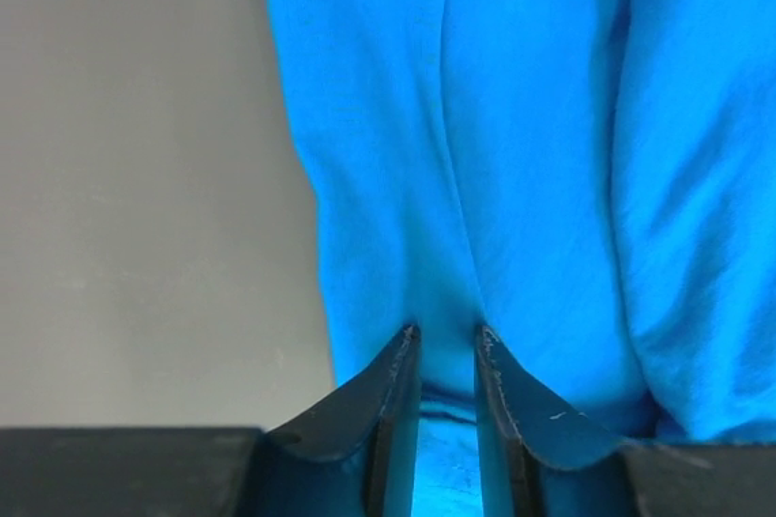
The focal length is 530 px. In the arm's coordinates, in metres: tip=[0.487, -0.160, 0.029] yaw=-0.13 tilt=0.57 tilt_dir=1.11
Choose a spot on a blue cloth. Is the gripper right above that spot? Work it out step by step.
Blue cloth: pixel (594, 148)
Going straight down, the gripper lands at: (446, 340)
Error right in the picture ≈ 0.039 m
Error up in the picture ≈ 0.051 m
Picture right, in the arm's axes = (cos(yaw), sin(yaw)) = (cos(-0.13), sin(-0.13)) = (0.992, -0.130)
Picture up, in the arm's axes = (-sin(yaw), cos(yaw)) = (0.130, 0.992)
Move = error right × picture right + error up × picture up = 0.039 × (0.992, -0.130) + 0.051 × (0.130, 0.992) = (0.045, 0.046) m
Target = tip + move = (0.487, -0.160) + (0.045, 0.046) = (0.532, -0.114) m
Length of the move = √(0.045² + 0.046²) = 0.064 m
Lined up (within 0.02 m)? 0.064 ≥ 0.02, so no
